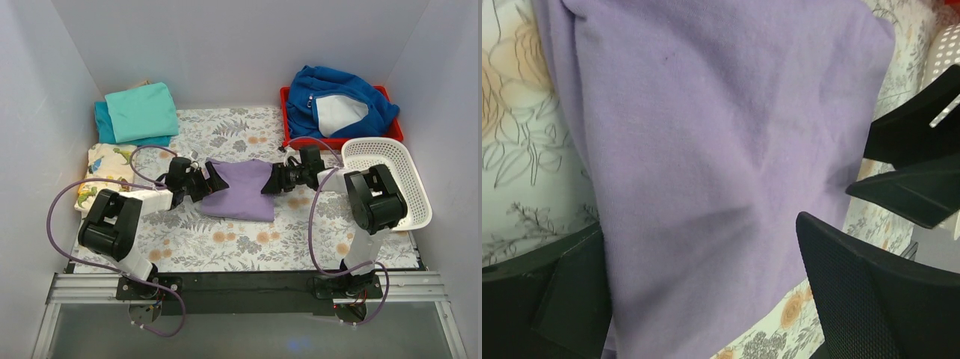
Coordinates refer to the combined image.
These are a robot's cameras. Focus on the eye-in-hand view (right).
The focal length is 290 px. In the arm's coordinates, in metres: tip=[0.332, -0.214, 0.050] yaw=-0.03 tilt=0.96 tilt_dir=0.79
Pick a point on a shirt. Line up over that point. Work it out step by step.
Shirt: pixel (706, 134)
Where the gripper would land: (706, 215)
Gap right in the picture ~ 0.000 m
Gap up in the picture ~ 0.042 m
Picture right, in the arm's axes = (cos(yaw), sin(yaw)) = (cos(-0.03), sin(-0.03)) = (1.000, -0.030)
Picture up, in the arm's axes = (-sin(yaw), cos(yaw)) = (0.030, 1.000)
Move = gap right * picture right + gap up * picture up = 0.000 * (1.000, -0.030) + 0.042 * (0.030, 1.000) = (0.001, 0.042) m
Target = tip + move = (0.332, -0.214) + (0.001, 0.042) = (0.333, -0.172) m
Distance to move = sqrt(0.001**2 + 0.042**2) = 0.042 m
Lined up before moving (within 0.02 m)? 0.042 >= 0.02, so no
